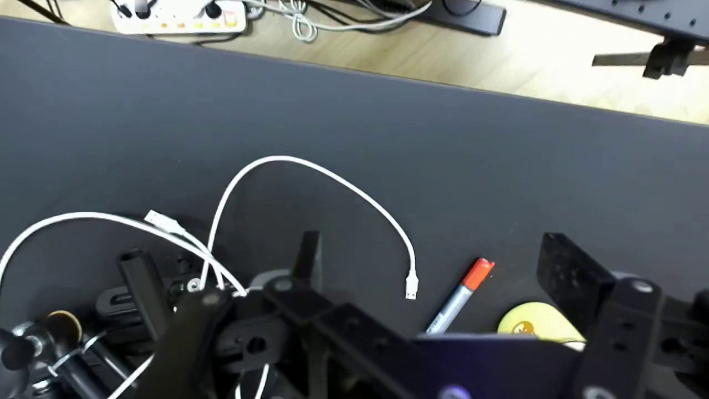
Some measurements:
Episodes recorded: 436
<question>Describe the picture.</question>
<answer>A dark table holds a white USB cable, a red-capped marker and a partly hidden yellow object, with black gripper parts in the foreground and a power strip on the floor beyond.</answer>
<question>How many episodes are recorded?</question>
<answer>436 episodes have been recorded.</answer>
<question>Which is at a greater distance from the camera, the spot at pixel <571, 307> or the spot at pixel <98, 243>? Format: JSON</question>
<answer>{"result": "spot at pixel <98, 243>"}</answer>
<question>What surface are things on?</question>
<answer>They are on a dark, flat tabletop.</answer>
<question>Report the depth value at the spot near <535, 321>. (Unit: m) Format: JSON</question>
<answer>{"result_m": 0.503}</answer>
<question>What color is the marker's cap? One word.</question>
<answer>Red</answer>
